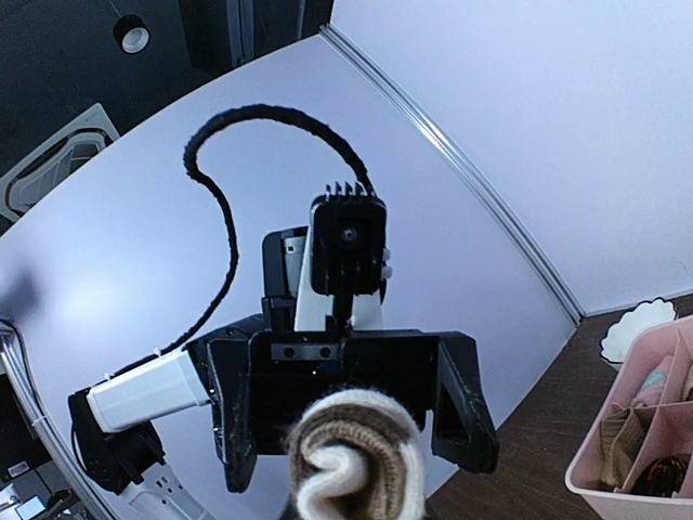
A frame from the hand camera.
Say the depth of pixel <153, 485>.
approximately 31.5 centimetres

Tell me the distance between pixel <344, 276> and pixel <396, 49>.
approximately 73.7 centimetres

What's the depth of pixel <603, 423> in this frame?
approximately 29.6 centimetres

